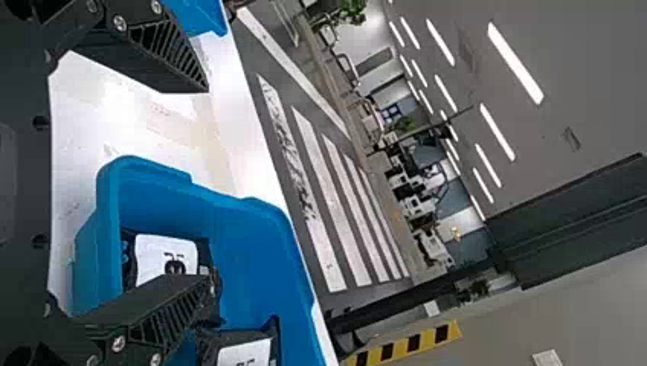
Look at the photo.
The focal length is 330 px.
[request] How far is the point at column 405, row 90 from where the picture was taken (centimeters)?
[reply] Somewhere near 739.5 centimeters.
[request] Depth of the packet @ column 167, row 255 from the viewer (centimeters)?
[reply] The packet @ column 167, row 255 sits about 26.4 centimeters away.
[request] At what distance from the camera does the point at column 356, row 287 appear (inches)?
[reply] 125.5 inches or so.
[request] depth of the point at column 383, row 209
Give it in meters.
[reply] It's 6.866 meters away.
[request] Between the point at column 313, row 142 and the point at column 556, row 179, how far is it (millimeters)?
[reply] Estimated: 3535 millimeters.
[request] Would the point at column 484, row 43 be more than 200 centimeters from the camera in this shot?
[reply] yes
